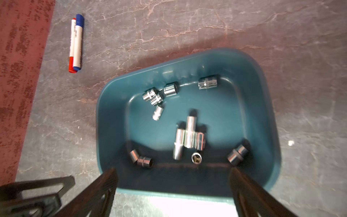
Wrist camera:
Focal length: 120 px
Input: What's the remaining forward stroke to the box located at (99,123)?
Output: around 10.7 cm
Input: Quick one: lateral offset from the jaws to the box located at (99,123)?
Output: 12.2 cm left
